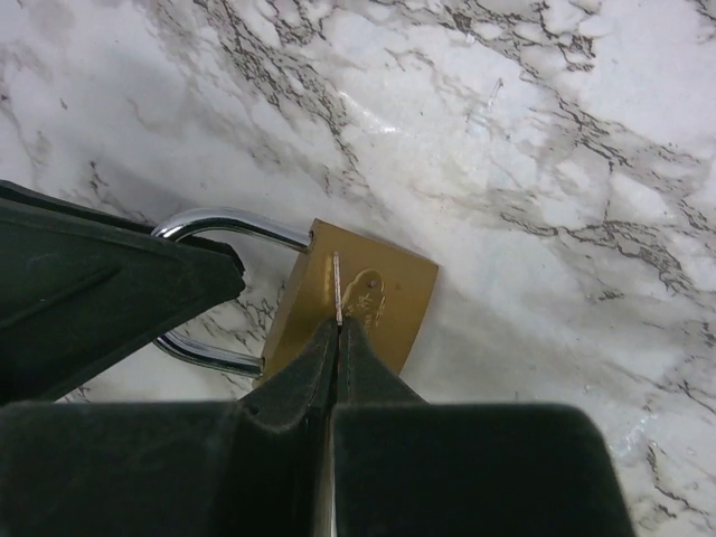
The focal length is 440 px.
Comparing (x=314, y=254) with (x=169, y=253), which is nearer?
(x=169, y=253)

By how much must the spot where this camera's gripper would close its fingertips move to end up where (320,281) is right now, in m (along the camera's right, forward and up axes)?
(-0.008, 0.008, 0.016)

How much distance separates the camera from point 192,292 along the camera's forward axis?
0.436ft

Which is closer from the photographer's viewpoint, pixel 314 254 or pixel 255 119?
pixel 314 254

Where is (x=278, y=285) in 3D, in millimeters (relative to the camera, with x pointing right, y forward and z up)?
(-37, 197, -7)

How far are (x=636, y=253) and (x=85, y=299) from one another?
0.578ft

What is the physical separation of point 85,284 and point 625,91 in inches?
7.02

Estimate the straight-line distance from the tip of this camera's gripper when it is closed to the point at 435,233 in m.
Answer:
0.054

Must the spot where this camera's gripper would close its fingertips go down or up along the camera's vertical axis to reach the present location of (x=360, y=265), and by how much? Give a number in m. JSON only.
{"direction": "up", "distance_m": 0.022}

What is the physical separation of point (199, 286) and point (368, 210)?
0.075 meters

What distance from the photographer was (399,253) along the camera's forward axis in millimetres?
164

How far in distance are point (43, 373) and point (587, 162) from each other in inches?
7.20

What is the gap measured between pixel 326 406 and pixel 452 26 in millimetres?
144

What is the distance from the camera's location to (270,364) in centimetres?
15.7

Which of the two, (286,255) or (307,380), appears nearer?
(307,380)

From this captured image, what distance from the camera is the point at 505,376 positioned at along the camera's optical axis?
17.3 centimetres

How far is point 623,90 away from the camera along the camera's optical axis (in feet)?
0.478

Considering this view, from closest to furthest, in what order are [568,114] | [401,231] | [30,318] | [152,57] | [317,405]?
[317,405] < [30,318] < [568,114] < [401,231] < [152,57]

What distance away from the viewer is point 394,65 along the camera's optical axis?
16.7 centimetres

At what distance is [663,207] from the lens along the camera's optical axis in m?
0.148

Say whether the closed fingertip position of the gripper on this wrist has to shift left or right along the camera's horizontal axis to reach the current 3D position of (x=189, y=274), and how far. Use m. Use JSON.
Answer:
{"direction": "left", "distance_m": 0.045}

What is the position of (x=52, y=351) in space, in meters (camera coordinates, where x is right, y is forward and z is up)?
(-0.086, 0.120, -0.022)

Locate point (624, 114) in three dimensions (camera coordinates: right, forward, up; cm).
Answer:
(8.9, 14.7, 5.3)

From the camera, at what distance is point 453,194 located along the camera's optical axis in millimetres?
168

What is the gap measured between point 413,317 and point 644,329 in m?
0.083

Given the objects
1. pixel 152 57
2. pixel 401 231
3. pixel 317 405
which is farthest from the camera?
pixel 152 57

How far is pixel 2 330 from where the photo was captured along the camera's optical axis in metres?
0.113
